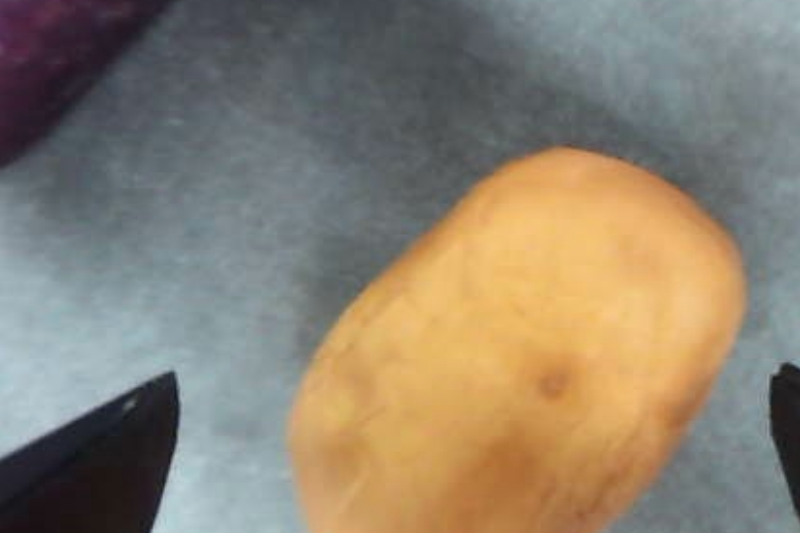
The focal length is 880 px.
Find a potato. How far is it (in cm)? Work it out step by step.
Location: (522, 378)
Edge pixels: (396, 261), (627, 509)
Size in pixels = √((627 − 396)² + (509 − 261)²) = 339 px
Physical size ≈ 5.3 cm
Distance = focal length × physical size / size in pixels = 880 × 5.3 / 339 = 13.8 cm
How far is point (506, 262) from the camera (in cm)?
13.4
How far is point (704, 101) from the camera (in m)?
0.175
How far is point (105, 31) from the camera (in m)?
0.179
